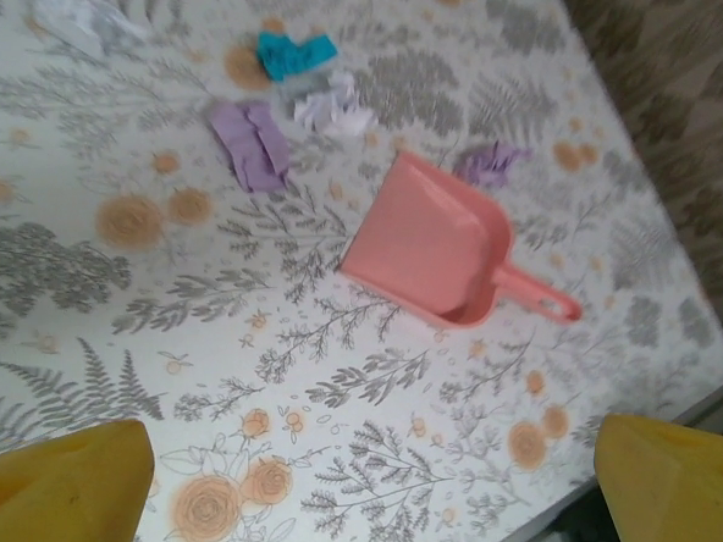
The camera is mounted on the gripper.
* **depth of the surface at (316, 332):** 0.359 meters.
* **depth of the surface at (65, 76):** 0.339 meters.
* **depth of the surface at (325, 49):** 0.426 meters.
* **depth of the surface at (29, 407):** 0.273 meters.
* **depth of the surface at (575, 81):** 0.605 meters.
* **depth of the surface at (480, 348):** 0.416 meters.
